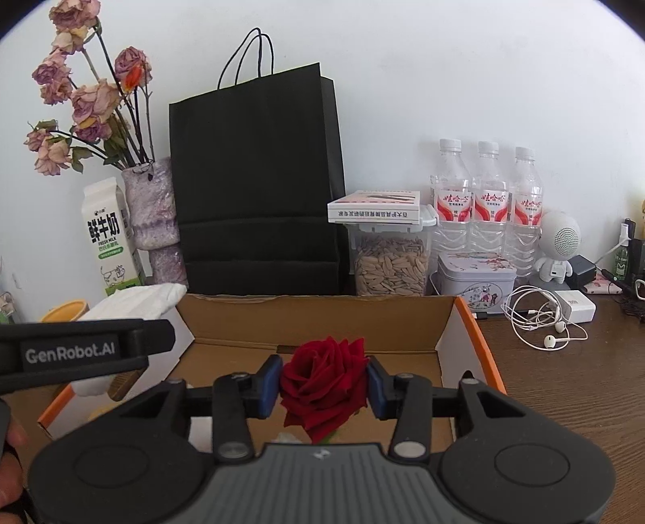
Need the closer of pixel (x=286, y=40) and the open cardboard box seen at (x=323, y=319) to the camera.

Comparing how far pixel (x=286, y=40) and the open cardboard box seen at (x=323, y=319) are from the camera, the nearer is the open cardboard box seen at (x=323, y=319).

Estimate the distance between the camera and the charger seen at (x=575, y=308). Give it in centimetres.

The distance between the camera and the charger seen at (x=575, y=308) comes out to 30.3 centimetres.

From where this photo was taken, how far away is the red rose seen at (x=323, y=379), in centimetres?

The red rose seen at (x=323, y=379) has a depth from the camera of 11.8 centimetres.

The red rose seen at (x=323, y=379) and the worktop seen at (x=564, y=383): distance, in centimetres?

The segment joining the red rose seen at (x=323, y=379) and the worktop seen at (x=564, y=383) has a length of 28.6 centimetres.

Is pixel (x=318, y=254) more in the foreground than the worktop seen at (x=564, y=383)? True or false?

False.

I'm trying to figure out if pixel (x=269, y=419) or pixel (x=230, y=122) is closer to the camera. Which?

Comparing how far pixel (x=269, y=419) and pixel (x=230, y=122) are from the camera, the nearer is pixel (x=269, y=419).

